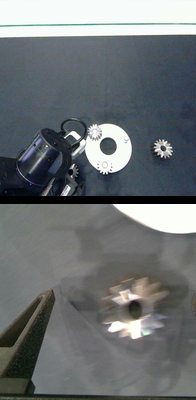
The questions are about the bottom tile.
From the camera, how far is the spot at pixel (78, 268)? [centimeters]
~13.7 centimetres.

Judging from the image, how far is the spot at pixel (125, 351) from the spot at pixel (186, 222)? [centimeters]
~11.4 centimetres.

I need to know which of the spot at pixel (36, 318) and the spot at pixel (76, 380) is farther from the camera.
The spot at pixel (76, 380).

